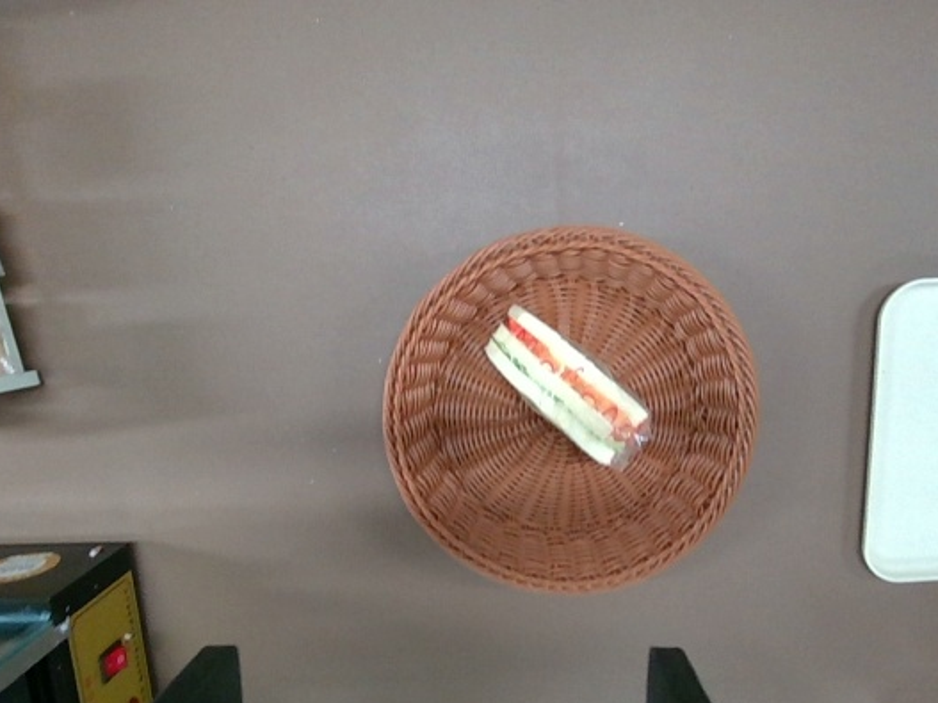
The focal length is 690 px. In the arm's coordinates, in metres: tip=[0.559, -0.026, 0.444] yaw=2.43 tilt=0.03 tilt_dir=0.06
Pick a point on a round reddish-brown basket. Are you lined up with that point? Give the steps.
Round reddish-brown basket: pixel (461, 481)
Going straight down, the gripper lands at: (496, 402)
Error right in the image ≈ -0.031 m
Error up in the image ≈ -0.069 m
Image right, in the arm's axes = (cos(yaw), sin(yaw)) = (cos(2.43), sin(2.43)) = (-0.757, 0.653)
Image up, in the arm's axes = (-sin(yaw), cos(yaw)) = (-0.653, -0.757)
Move = error right · image right + error up · image up = -0.031 · (-0.757, 0.653) + (-0.069) · (-0.653, -0.757) = (0.069, 0.032) m
Target = tip + move = (0.559, -0.026) + (0.069, 0.032) = (0.628, 0.006) m
Length of the move = √(0.069² + 0.032²) = 0.076 m
Lined up (within 0.02 m)? 0.076 ≥ 0.02, so no
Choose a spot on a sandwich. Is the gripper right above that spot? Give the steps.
Sandwich: pixel (565, 388)
Going straight down, the gripper lands at: (496, 402)
Error right in the image ≈ 0.051 m
Error up in the image ≈ 0.022 m
Image right, in the arm's axes = (cos(yaw), sin(yaw)) = (cos(2.43), sin(2.43)) = (-0.757, 0.653)
Image up, in the arm's axes = (-sin(yaw), cos(yaw)) = (-0.653, -0.757)
Move = error right · image right + error up · image up = 0.051 · (-0.757, 0.653) + 0.022 · (-0.653, -0.757) = (-0.053, 0.017) m
Target = tip + move = (0.559, -0.026) + (-0.053, 0.017) = (0.506, -0.009) m
Length of the move = √((-0.053)² + 0.017²) = 0.056 m
Lined up (within 0.02 m)? 0.056 ≥ 0.02, so no
